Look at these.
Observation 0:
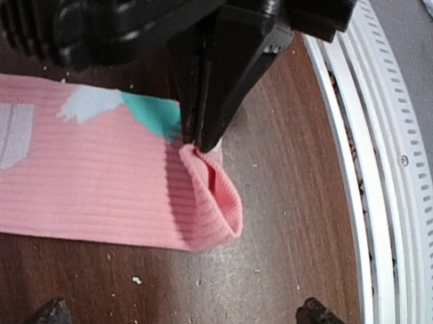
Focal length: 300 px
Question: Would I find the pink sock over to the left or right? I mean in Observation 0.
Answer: left

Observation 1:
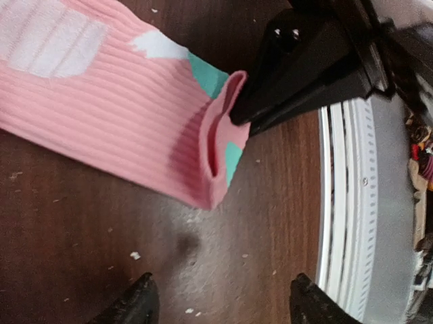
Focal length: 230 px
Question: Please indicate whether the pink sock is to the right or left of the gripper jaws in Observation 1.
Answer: left

